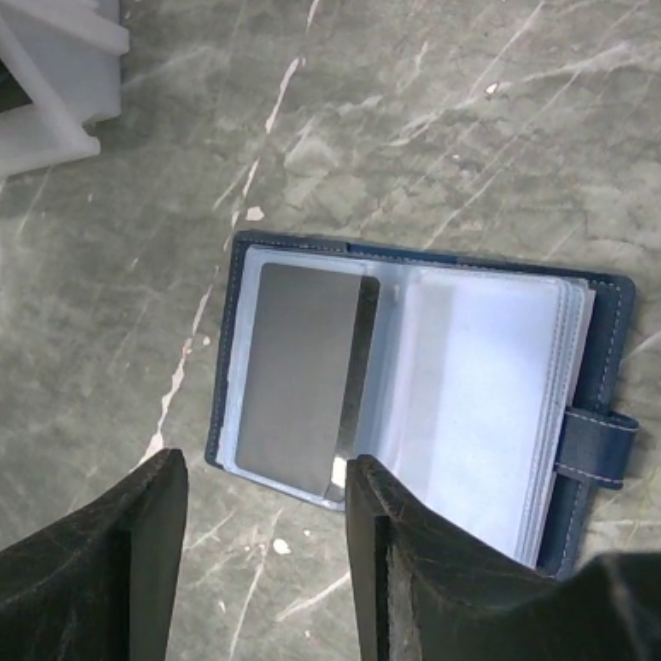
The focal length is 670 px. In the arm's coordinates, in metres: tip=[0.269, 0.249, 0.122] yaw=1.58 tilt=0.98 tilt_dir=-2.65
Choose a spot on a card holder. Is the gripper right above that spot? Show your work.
Card holder: pixel (595, 438)
Going straight down, the gripper lands at: (445, 421)
Offset right in the image ≈ 0.048 m
Offset up in the image ≈ -0.001 m
Image right, in the arm's axes = (cos(yaw), sin(yaw)) = (cos(1.58), sin(1.58)) = (-0.009, 1.000)
Image up, in the arm's axes = (-sin(yaw), cos(yaw)) = (-1.000, -0.009)
Move = offset right × image right + offset up × image up = 0.048 × (-0.009, 1.000) + (-0.001) × (-1.000, -0.009) = (0.001, 0.048) m
New position = tip + move = (0.269, 0.249) + (0.001, 0.048) = (0.270, 0.297) m
Length of the move = √(0.001² + 0.048²) = 0.048 m
Lined up (within 0.02 m)? 0.048 ≥ 0.02, so no
